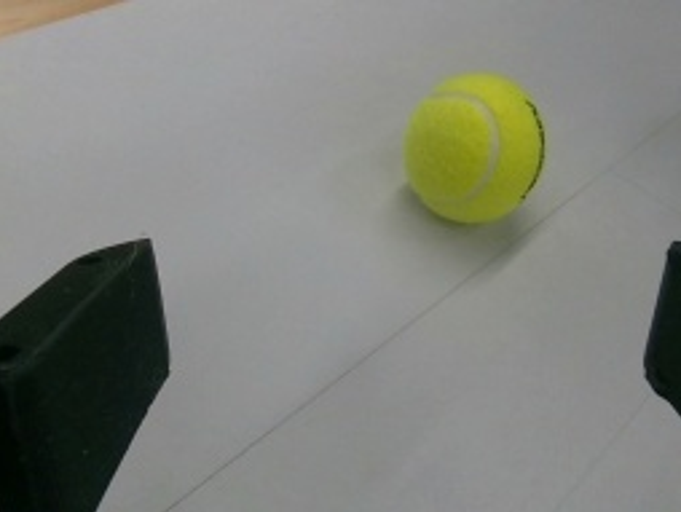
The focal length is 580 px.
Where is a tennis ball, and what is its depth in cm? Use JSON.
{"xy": [475, 138], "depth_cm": 24.2}
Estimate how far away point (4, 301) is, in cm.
22.7
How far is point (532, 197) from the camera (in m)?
0.31
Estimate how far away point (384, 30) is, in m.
0.39
